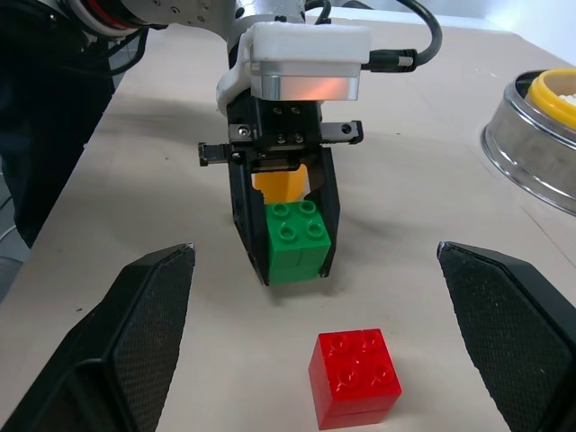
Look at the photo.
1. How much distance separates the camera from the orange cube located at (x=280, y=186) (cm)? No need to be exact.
24
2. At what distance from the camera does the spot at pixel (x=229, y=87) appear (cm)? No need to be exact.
19
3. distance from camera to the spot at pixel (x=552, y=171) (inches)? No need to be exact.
12
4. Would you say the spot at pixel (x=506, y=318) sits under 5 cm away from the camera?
Nope
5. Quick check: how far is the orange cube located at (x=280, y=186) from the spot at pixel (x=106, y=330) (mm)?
186
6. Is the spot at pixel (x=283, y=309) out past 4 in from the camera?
Yep
